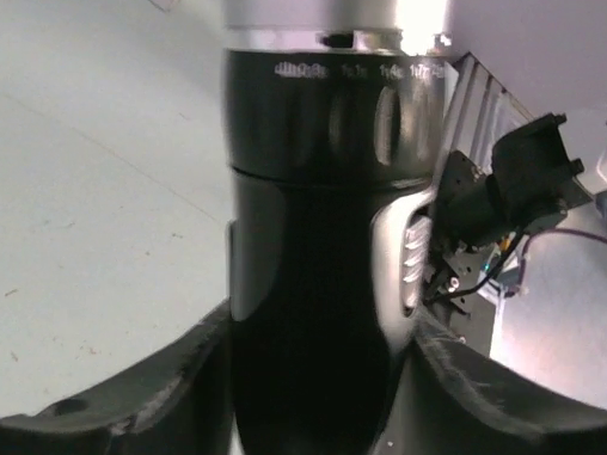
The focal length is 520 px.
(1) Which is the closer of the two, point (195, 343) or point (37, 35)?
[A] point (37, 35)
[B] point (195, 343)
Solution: [B]
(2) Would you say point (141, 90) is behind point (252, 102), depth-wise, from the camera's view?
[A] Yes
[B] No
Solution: [A]
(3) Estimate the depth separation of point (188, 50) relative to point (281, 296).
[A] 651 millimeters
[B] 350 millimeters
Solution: [B]
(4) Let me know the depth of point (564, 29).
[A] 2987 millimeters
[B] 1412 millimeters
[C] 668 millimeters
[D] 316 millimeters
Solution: [C]
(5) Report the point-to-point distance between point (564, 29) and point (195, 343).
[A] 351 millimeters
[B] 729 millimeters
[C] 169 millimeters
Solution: [B]
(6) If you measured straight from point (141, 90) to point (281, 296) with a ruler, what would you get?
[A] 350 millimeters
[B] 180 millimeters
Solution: [A]
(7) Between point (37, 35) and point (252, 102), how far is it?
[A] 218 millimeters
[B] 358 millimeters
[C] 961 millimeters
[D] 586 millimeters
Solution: [B]
